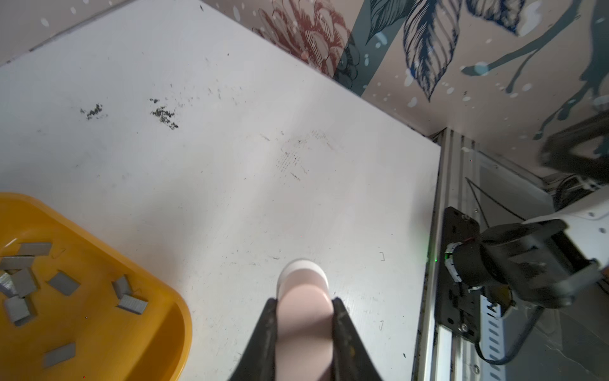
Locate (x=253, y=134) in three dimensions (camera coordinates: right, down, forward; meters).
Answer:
(-0.086, -0.083, 0.374)

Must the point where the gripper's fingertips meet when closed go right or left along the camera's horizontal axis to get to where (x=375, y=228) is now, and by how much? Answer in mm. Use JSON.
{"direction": "right", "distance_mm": 123}

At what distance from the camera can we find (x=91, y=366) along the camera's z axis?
0.211 meters

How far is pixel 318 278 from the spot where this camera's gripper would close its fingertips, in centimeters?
1.7

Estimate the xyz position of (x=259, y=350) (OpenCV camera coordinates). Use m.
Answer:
(-0.013, 0.047, 0.066)

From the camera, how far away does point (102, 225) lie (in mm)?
263

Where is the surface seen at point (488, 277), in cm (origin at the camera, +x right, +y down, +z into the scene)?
(26.4, 12.2, 30.4)

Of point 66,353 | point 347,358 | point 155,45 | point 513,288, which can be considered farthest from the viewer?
point 155,45

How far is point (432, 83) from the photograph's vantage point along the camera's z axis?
46.0 centimetres

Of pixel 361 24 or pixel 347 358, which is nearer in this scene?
pixel 347 358

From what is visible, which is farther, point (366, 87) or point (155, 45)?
point (366, 87)

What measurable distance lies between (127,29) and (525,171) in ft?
3.004

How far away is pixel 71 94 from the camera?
1.050ft

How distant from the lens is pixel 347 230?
34.6 centimetres

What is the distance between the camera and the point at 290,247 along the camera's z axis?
312 mm

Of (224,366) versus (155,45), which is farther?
(155,45)

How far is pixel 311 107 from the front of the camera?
0.437m

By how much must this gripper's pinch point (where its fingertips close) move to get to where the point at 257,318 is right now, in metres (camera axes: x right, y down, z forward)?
(-0.056, 0.103, 0.171)

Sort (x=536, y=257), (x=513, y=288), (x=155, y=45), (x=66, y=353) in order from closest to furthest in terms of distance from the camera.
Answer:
(x=66, y=353), (x=536, y=257), (x=513, y=288), (x=155, y=45)

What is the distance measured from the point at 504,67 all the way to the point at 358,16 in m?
0.282

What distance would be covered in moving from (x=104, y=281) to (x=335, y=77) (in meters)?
0.563

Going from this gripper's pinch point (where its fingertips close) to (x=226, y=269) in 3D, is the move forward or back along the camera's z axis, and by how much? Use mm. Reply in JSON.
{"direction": "forward", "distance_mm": 185}

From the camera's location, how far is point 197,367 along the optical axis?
0.764 ft

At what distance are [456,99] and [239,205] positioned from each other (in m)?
0.497

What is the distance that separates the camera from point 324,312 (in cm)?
8.1

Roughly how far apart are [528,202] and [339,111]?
472 mm

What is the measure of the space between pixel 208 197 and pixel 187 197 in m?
0.027
